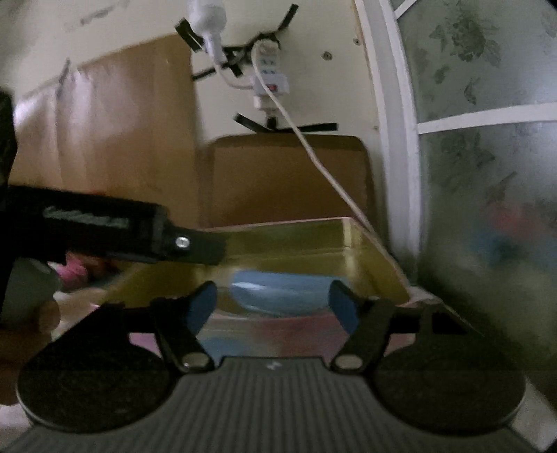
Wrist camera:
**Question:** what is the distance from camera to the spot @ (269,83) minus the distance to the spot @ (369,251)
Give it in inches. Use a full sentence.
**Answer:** The front-to-back separation from the spot @ (369,251) back to the spot @ (269,83) is 5.1 in.

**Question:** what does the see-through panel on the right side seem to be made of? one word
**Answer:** Glass

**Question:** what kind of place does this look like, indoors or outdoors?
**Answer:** Indoors, like a workshop or lab

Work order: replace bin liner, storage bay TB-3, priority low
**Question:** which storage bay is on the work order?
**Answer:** TB-3

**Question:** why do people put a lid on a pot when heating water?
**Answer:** It traps heat so the water boils faster.

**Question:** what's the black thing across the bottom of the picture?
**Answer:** Part of the gripper

